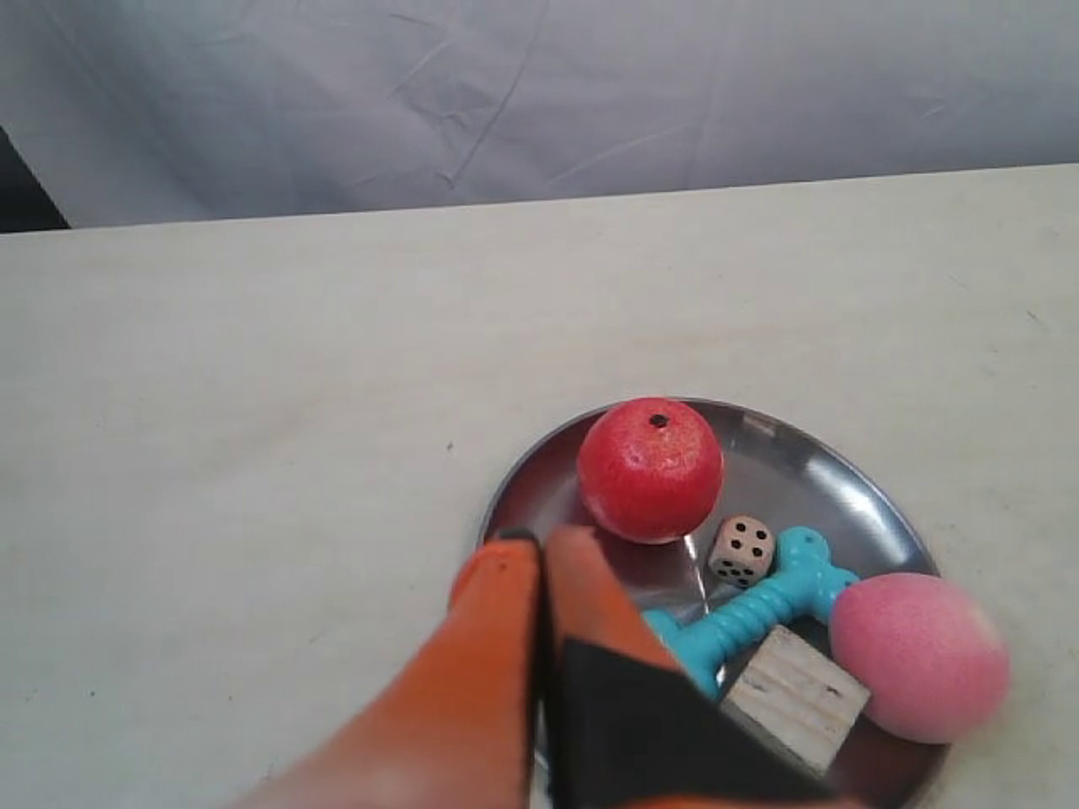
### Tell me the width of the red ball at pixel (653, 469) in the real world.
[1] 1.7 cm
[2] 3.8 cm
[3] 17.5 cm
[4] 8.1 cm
[4] 8.1 cm

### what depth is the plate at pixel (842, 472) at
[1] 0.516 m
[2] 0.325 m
[1] 0.516 m

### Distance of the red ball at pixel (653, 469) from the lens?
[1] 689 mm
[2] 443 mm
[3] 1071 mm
[2] 443 mm

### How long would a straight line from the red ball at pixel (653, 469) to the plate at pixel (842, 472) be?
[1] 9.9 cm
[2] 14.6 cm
[2] 14.6 cm

